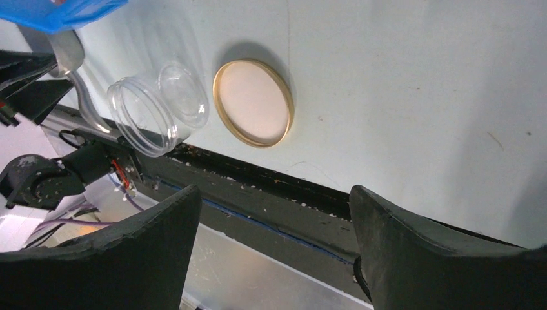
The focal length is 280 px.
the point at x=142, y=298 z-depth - 8.5 cm.
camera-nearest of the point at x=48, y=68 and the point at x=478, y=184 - The point at x=478, y=184.
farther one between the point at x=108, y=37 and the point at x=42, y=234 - The point at x=42, y=234.
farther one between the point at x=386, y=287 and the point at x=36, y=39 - The point at x=36, y=39.
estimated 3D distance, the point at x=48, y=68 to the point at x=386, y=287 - 45.2 cm.
